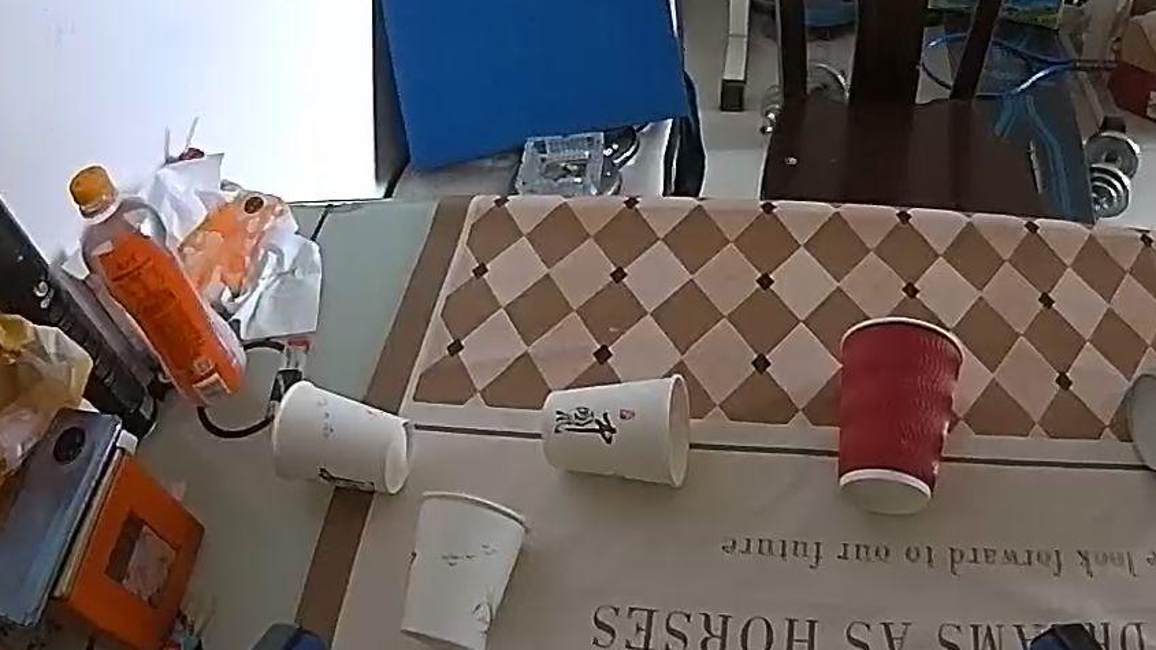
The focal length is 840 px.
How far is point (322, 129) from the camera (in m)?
1.011
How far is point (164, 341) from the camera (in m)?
0.562
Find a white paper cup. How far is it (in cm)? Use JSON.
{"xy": [609, 429], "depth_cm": 54.0}
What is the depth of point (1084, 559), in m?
0.526
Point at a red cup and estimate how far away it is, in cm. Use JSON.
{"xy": [898, 367], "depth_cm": 53.5}
